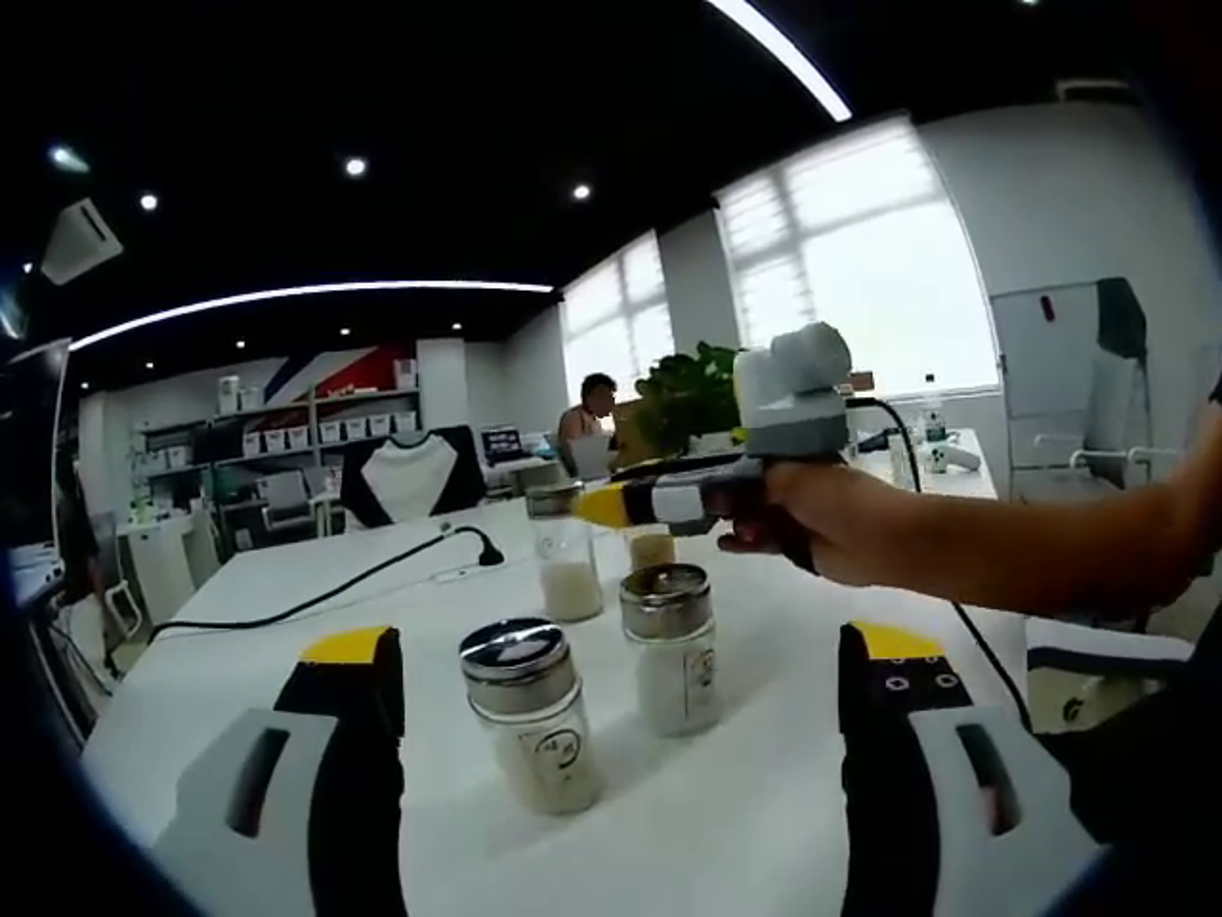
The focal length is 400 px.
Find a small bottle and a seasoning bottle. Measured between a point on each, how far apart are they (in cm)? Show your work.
Small bottle: at (562, 535), depth: about 33.7 cm
Seasoning bottle: at (524, 686), depth: about 12.2 cm
Difference in the image plane: about 2.2 cm
Depth difference = 33.7 - 12.2 = 21.5 cm
Distance = sqrt(difference in the image plane^2 + depth difference^2) = sqrt(2.2^2 + 21.5^2) = 21.6 cm
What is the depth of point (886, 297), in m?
1.871
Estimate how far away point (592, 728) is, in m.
0.191
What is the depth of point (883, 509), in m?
0.179
